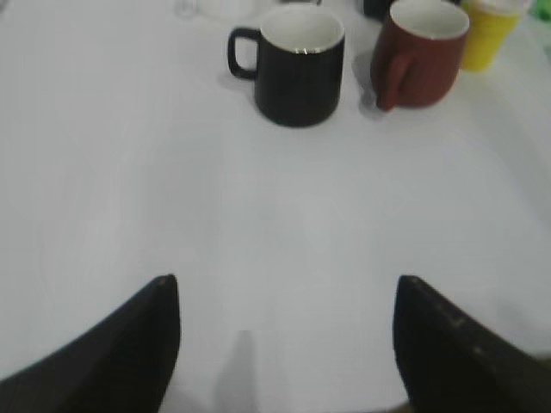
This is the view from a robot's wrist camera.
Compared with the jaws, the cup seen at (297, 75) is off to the right.
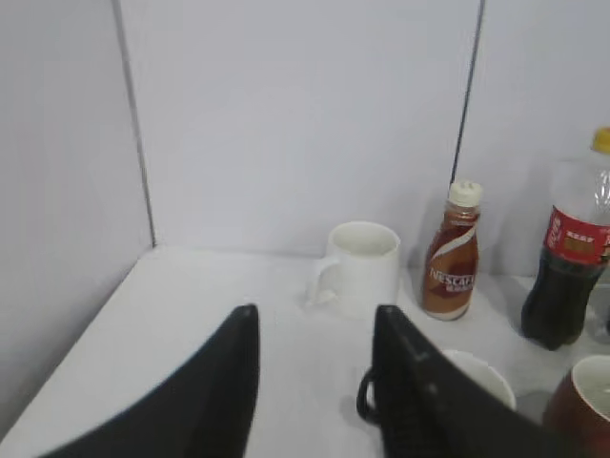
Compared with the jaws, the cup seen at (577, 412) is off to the right.
